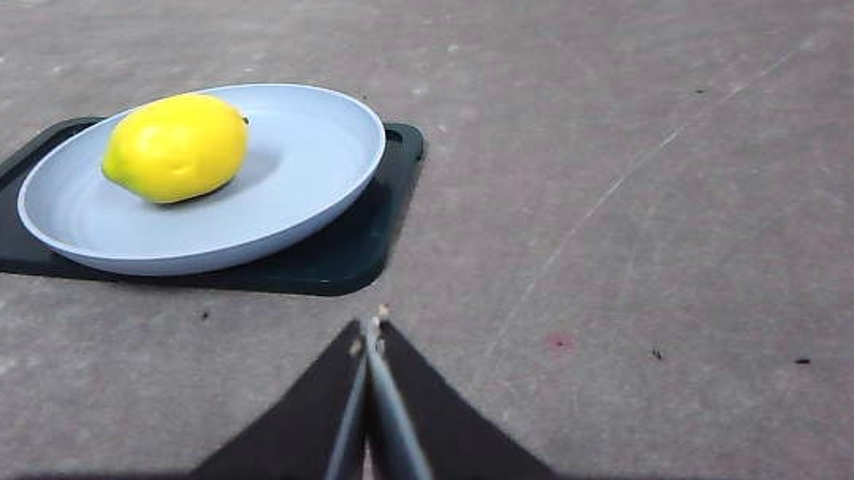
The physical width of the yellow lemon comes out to 7 cm.
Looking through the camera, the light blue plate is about 44 cm away.
